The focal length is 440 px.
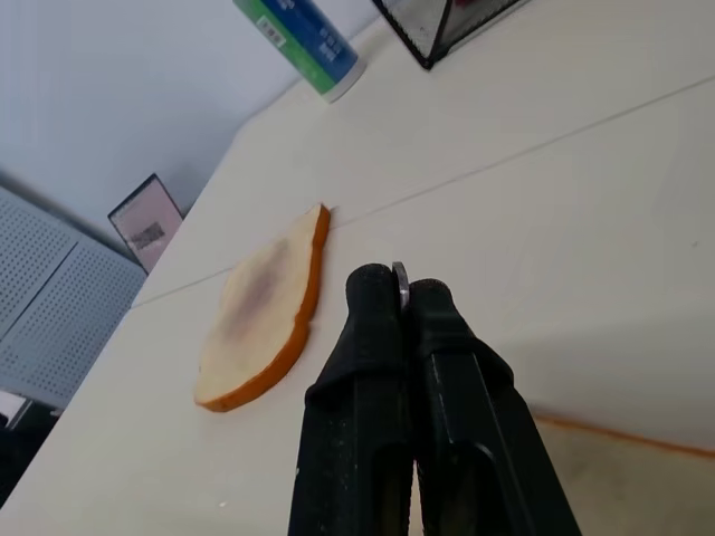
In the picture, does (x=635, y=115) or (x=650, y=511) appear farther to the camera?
(x=635, y=115)

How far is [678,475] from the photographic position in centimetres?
9.2

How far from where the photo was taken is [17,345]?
3.833 ft

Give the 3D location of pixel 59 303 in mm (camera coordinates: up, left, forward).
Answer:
(-103, 857, 1276)

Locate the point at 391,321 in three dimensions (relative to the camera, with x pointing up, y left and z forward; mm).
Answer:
(-9, -7, 75)

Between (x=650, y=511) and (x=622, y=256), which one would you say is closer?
(x=650, y=511)

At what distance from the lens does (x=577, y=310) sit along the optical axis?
14.3 cm

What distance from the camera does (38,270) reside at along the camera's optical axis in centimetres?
126.5

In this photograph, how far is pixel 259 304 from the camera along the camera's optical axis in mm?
286

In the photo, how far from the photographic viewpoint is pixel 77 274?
1.331 meters

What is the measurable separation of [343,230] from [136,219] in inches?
37.12

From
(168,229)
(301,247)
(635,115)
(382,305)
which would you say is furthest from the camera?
(168,229)

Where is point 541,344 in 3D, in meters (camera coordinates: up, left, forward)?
(-0.025, -0.062, 0.145)

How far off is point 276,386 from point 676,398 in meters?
0.181

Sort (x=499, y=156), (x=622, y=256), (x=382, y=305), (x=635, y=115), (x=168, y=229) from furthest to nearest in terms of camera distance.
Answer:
(x=168, y=229), (x=499, y=156), (x=635, y=115), (x=622, y=256), (x=382, y=305)

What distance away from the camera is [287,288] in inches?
10.68

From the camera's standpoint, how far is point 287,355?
0.772 feet

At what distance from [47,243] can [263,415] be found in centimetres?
138.0

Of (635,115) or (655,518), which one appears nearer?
(655,518)

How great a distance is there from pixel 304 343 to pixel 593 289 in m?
0.148

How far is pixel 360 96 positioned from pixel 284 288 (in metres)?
0.246

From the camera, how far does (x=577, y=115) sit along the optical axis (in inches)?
7.74

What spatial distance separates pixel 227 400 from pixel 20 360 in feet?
4.026
